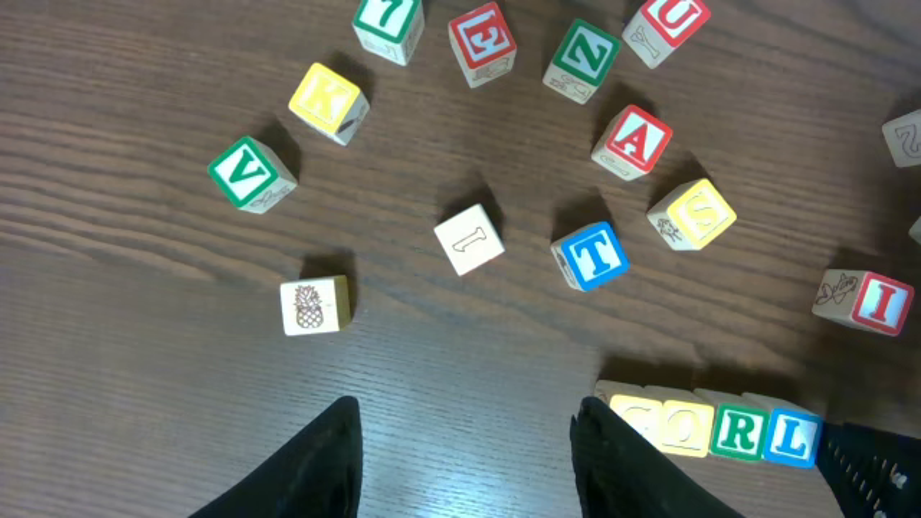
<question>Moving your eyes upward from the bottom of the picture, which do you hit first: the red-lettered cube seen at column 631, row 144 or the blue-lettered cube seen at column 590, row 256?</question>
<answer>the blue-lettered cube</answer>
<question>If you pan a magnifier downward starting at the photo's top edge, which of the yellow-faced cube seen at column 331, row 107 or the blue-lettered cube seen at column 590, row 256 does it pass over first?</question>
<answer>the yellow-faced cube</answer>
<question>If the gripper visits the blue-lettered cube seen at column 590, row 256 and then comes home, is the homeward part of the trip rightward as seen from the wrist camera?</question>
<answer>no</answer>
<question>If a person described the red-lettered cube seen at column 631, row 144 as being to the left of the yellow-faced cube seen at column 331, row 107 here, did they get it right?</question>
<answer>no</answer>
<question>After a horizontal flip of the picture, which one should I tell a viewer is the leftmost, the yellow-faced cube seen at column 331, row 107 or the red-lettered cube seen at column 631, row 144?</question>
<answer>the red-lettered cube</answer>
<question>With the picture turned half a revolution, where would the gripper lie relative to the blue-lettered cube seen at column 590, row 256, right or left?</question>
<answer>right</answer>
